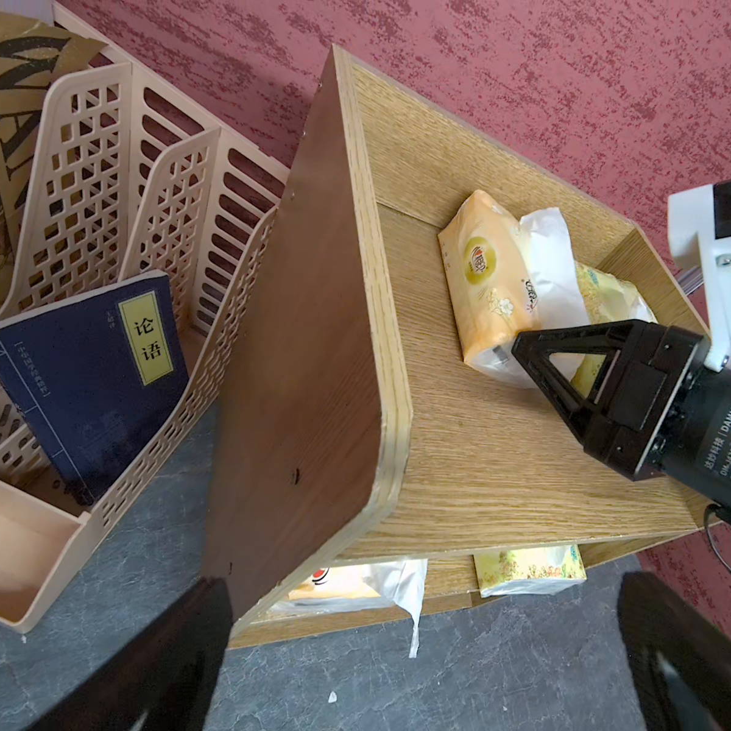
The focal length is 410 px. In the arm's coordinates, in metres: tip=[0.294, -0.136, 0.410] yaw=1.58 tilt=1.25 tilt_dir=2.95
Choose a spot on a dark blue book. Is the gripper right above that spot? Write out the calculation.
Dark blue book: at (87, 393)
Going straight down, the gripper lands at: (188, 710)
Error right in the picture ≈ -0.161 m
Error up in the picture ≈ 0.192 m
Picture right, in the arm's axes = (cos(yaw), sin(yaw)) = (cos(1.58), sin(1.58)) = (-0.009, 1.000)
Picture up, in the arm's axes = (-sin(yaw), cos(yaw)) = (-1.000, -0.009)
Move = error right × picture right + error up × picture up = -0.161 × (-0.009, 1.000) + 0.192 × (-1.000, -0.009) = (-0.191, -0.163) m
Goal = tip + move = (0.294, -0.136) + (-0.191, -0.163) = (0.103, -0.299) m
Distance to move = √((-0.191)² + (-0.163)²) = 0.251 m
Lined up (within 0.02 m)? 0.251 ≥ 0.02, so no
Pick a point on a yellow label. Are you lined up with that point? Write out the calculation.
Yellow label: at (151, 337)
Going straight down, the gripper lands at: (188, 710)
Error right in the picture ≈ -0.135 m
Error up in the picture ≈ 0.248 m
Picture right, in the arm's axes = (cos(yaw), sin(yaw)) = (cos(1.58), sin(1.58)) = (-0.009, 1.000)
Picture up, in the arm's axes = (-sin(yaw), cos(yaw)) = (-1.000, -0.009)
Move = error right × picture right + error up × picture up = -0.135 × (-0.009, 1.000) + 0.248 × (-1.000, -0.009) = (-0.247, -0.137) m
Goal = tip + move = (0.294, -0.136) + (-0.247, -0.137) = (0.047, -0.273) m
Distance to move = √((-0.247)² + (-0.137)²) = 0.282 m
Lined up (within 0.02 m)? 0.282 ≥ 0.02, so no
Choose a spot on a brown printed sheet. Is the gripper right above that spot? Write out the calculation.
Brown printed sheet: at (16, 63)
Going straight down, the gripper lands at: (188, 710)
Error right in the picture ≈ -0.268 m
Error up in the picture ≈ 0.331 m
Picture right, in the arm's axes = (cos(yaw), sin(yaw)) = (cos(1.58), sin(1.58)) = (-0.009, 1.000)
Picture up, in the arm's axes = (-sin(yaw), cos(yaw)) = (-1.000, -0.009)
Move = error right × picture right + error up × picture up = -0.268 × (-0.009, 1.000) + 0.331 × (-1.000, -0.009) = (-0.329, -0.271) m
Goal = tip + move = (0.294, -0.136) + (-0.329, -0.271) = (-0.035, -0.407) m
Distance to move = √((-0.329)² + (-0.271)²) = 0.426 m
Lined up (within 0.02 m)? 0.426 ≥ 0.02, so no
